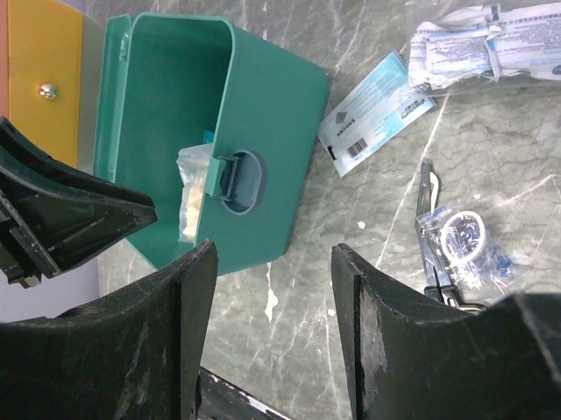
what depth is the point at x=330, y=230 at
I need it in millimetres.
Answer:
335 mm or so.
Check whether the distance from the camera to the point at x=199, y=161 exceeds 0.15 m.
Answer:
Yes
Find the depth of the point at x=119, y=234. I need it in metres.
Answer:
Close to 0.264 m.
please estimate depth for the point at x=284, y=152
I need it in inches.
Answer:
Depth: 12.0 in.
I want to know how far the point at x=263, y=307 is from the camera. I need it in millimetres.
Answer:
It's about 402 mm away.
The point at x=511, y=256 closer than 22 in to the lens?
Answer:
Yes
